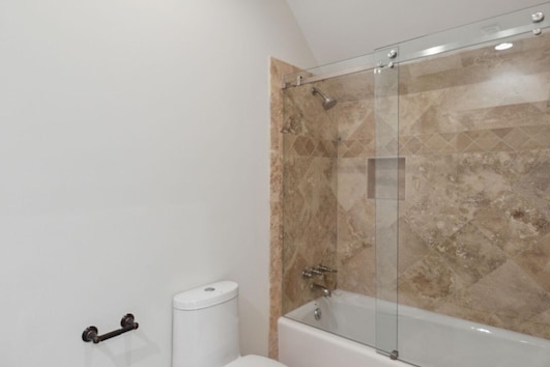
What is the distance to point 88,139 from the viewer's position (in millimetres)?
1155

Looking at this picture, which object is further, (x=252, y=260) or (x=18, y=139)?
(x=252, y=260)

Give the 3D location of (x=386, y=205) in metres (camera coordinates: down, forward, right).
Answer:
(0.15, 2.16, 0.74)

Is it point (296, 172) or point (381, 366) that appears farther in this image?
point (296, 172)

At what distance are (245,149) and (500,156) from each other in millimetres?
1515

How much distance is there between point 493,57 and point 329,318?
6.10 ft

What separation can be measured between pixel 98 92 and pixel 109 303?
83 cm

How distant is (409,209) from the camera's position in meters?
2.27

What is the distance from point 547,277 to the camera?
6.03ft

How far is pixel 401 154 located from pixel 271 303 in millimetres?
1350

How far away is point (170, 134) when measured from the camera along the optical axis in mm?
1434

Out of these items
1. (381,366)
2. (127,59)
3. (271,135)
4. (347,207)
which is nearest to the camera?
(127,59)

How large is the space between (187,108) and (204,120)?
114 millimetres

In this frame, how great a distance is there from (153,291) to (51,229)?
511 millimetres

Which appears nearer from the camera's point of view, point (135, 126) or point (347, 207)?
point (135, 126)

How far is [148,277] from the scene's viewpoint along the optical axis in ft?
4.45

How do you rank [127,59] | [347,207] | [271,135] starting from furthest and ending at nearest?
[347,207] → [271,135] → [127,59]

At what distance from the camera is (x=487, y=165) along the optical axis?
6.62 feet

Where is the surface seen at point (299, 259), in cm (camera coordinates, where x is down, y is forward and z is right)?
(54, 228, 17)

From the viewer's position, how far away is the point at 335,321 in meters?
2.18

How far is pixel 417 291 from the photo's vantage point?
2264 mm

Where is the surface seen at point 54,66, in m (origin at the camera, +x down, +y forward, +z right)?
(-0.41, 1.06, -0.77)

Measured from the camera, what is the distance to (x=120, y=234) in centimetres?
125
